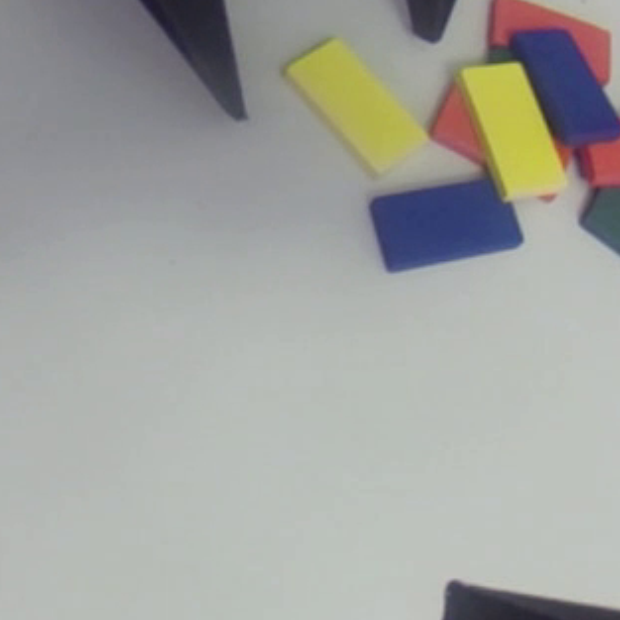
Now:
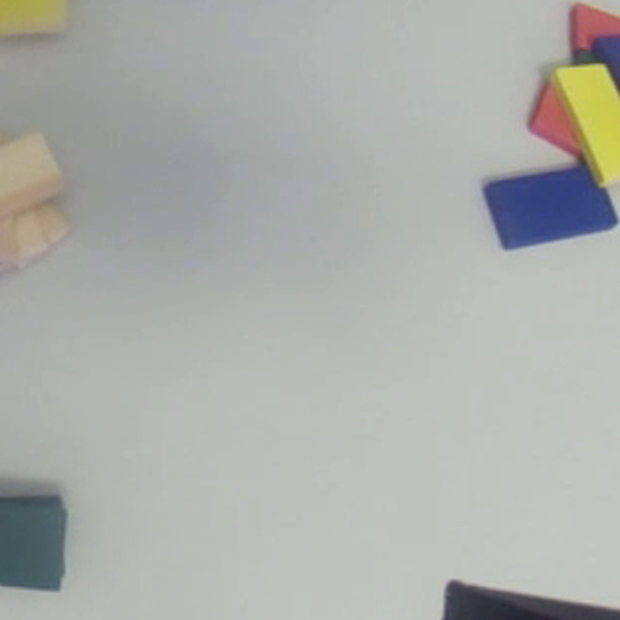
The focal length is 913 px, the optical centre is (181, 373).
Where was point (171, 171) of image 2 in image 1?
[28, 190]
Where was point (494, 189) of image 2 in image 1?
[381, 205]
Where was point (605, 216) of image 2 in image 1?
[509, 234]
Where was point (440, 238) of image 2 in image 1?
[320, 259]
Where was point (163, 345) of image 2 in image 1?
[9, 376]
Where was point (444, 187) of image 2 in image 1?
[328, 203]
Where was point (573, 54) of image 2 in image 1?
[488, 52]
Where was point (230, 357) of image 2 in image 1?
[77, 390]
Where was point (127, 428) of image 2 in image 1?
out of view
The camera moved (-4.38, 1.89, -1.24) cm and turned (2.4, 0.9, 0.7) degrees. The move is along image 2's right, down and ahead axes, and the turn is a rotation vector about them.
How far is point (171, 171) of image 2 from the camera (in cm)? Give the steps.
Same point in image 1: (28, 190)
Lens distortion: small
Without the rotation = (28, 190) rotated by (-2.4, -0.9, -0.7) degrees = (12, 231)
Shift in x = 12 - 171 = -159 px
Pixels from centre = 12 - 181 = -169 px
Depth = (focal length * move right - pixels from centre * move ahead) / shift = (913 * (-4.38) - (-169) * (-1.24)) / (-159) = (-3998.94 - 209.56) / (-159) = -4208.5 / (-159) = 26.5 cm
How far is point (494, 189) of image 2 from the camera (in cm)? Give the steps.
Same point in image 1: (381, 205)
Lens distortion: too large to triangulate
Estimated depth: about 26.0 cm
